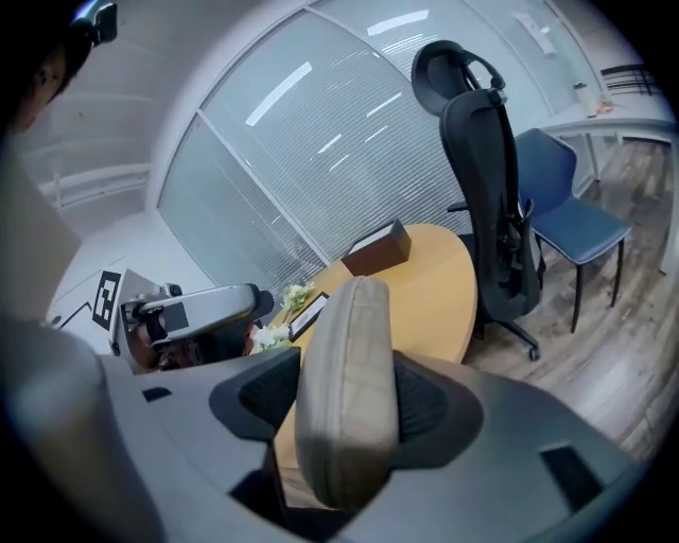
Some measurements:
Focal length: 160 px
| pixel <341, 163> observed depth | 0.810 metres |
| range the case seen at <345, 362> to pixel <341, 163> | 0.988 metres |
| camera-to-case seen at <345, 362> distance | 0.070 metres |
